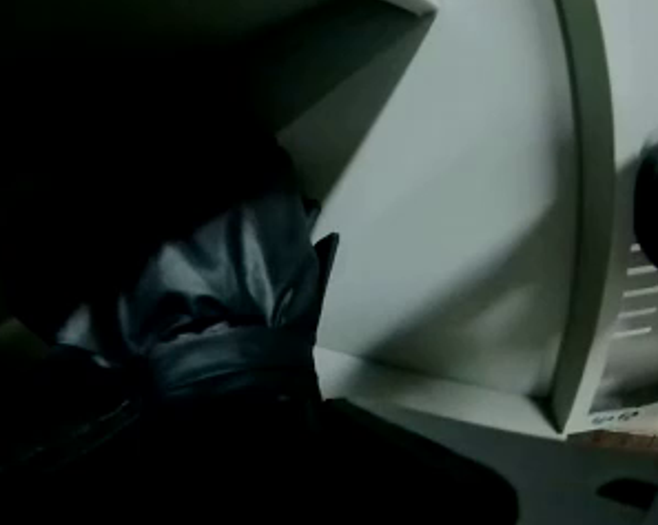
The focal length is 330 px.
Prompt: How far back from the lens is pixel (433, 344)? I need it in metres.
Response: It's roughly 0.203 metres from the lens.

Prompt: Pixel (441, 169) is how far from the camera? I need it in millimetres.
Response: About 152 millimetres.

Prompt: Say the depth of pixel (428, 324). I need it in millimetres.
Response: It's 199 millimetres away.

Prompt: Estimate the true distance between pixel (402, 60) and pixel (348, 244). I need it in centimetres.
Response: Around 10.1 centimetres.

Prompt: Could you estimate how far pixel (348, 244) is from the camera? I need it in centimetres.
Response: 19.8 centimetres.

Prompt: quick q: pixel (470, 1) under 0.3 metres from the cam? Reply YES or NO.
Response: YES.

